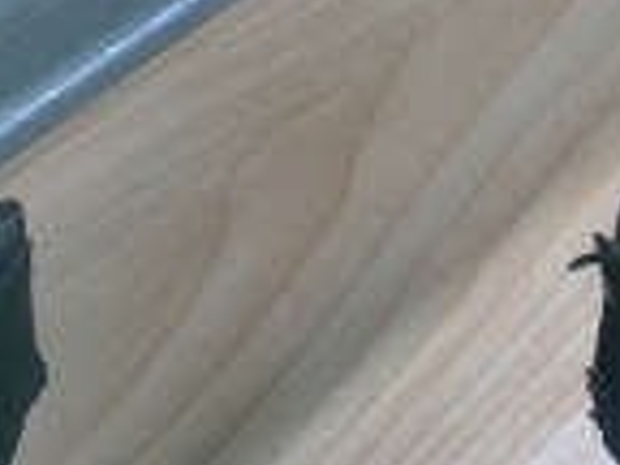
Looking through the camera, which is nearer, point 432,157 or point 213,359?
point 213,359

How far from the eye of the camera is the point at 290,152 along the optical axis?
207 millimetres

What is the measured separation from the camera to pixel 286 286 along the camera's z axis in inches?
7.67

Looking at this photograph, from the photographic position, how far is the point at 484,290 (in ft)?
0.656

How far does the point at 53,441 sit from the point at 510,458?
90mm

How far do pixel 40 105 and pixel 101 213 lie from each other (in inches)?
1.07

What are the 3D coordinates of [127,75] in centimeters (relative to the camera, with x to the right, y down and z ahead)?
(-4.1, -3.5, 21.0)

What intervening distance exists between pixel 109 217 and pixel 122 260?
0.010m

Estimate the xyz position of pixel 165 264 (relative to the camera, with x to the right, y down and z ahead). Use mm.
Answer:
(-30, 7, 193)

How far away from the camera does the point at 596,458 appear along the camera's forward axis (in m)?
0.188

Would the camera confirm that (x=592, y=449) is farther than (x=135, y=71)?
No

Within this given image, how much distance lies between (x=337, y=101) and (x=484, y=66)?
0.119 feet

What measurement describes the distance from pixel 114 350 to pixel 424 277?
66 mm

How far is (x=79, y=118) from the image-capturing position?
0.205m

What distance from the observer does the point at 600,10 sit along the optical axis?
0.234 meters

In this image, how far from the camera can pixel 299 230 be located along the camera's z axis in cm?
20.0

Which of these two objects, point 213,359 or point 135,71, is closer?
point 213,359

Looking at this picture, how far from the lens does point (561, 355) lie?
0.644 feet

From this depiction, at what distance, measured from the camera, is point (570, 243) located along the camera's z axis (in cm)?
20.7

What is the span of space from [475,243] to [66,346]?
8.9 centimetres

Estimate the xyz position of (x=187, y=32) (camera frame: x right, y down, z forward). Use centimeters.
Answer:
(-2.8, -4.6, 21.7)
